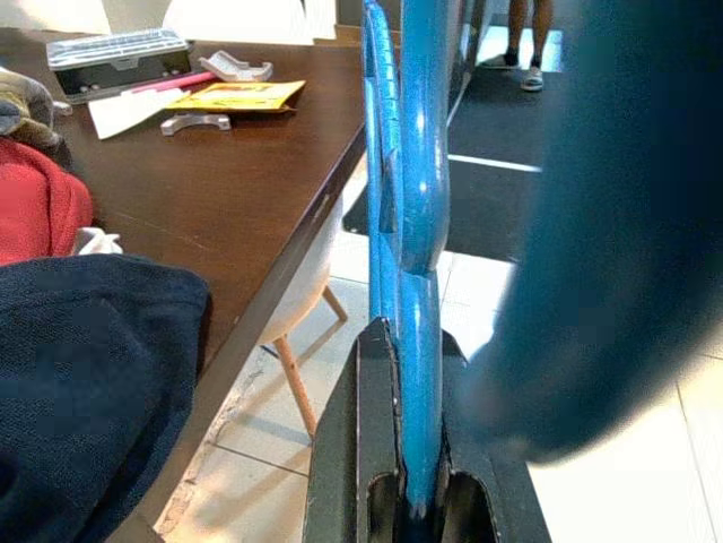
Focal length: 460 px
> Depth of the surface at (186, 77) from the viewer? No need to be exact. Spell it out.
Fifty-seven centimetres
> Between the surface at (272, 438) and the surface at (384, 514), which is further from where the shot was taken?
The surface at (272, 438)
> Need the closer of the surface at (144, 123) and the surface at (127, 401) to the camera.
The surface at (127, 401)
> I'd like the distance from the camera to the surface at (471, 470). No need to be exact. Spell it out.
Seven centimetres
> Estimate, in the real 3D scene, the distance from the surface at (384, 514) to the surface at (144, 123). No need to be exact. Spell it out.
Fifty-three centimetres
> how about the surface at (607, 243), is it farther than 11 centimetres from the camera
No
